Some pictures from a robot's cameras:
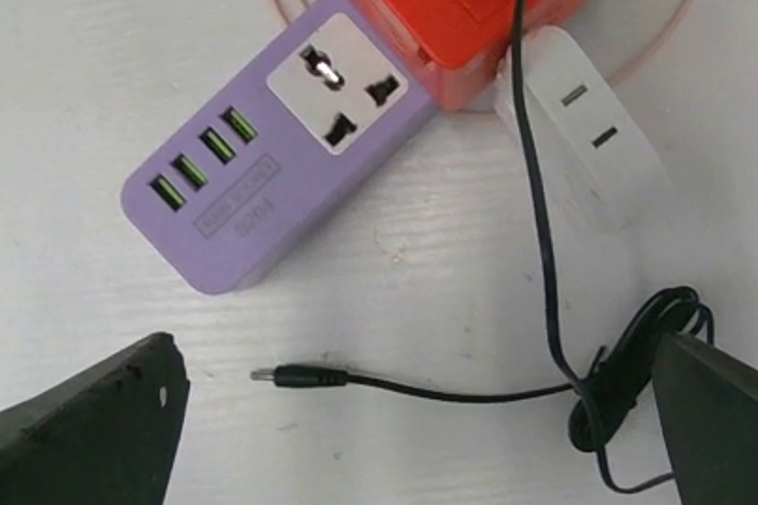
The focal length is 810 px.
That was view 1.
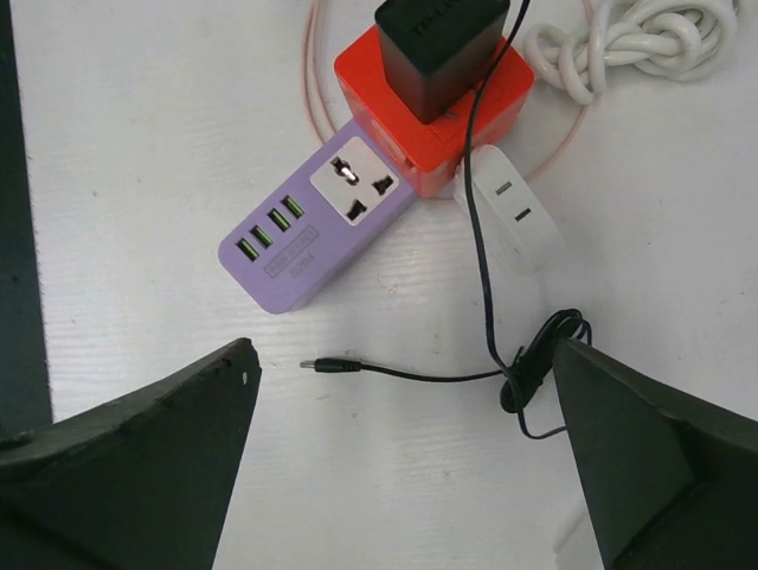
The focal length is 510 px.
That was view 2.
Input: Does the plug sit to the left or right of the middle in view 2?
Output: Right.
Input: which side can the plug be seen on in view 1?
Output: Right.
